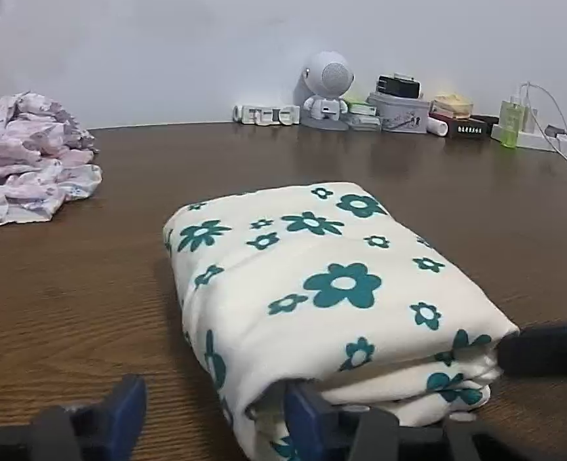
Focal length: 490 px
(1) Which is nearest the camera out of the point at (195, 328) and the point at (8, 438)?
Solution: point at (8, 438)
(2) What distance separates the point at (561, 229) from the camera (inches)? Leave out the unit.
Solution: 19.0
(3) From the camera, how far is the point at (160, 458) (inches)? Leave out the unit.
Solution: 6.7
